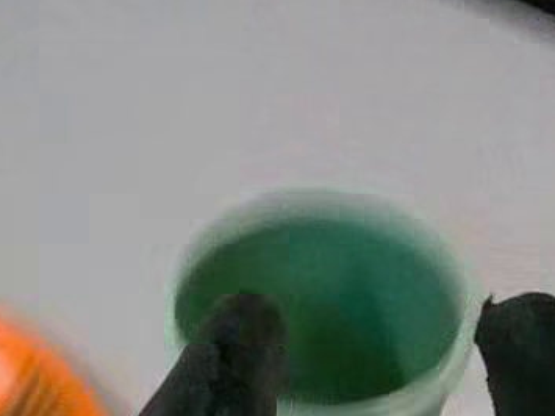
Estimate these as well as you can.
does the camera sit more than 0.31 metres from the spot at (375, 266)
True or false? False
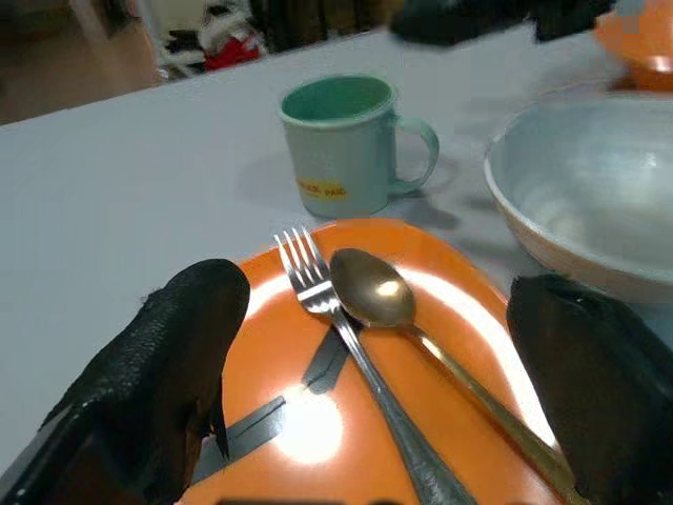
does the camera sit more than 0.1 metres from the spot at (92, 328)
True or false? True
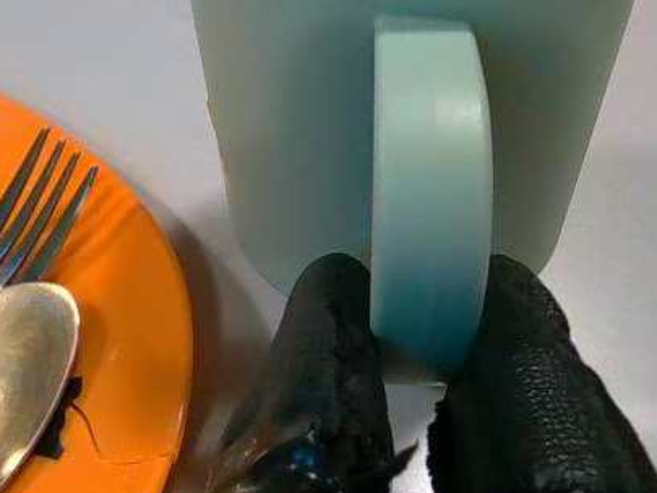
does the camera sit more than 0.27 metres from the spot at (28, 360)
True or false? False
